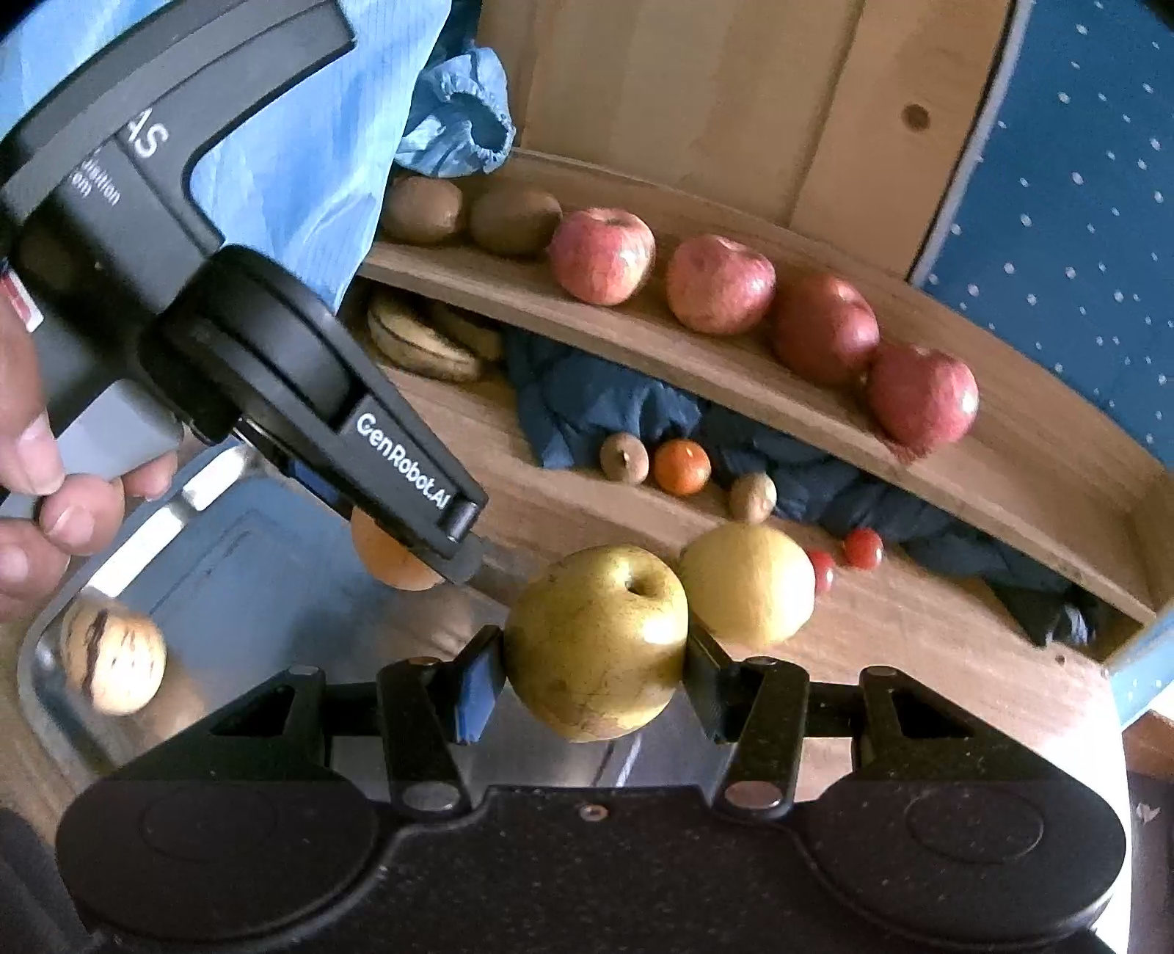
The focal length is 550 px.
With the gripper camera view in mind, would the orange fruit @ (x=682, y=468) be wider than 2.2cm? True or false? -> True.
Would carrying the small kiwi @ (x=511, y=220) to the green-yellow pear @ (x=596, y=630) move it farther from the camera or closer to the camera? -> closer
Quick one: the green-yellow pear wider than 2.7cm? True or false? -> True.
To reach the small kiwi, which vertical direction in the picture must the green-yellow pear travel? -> up
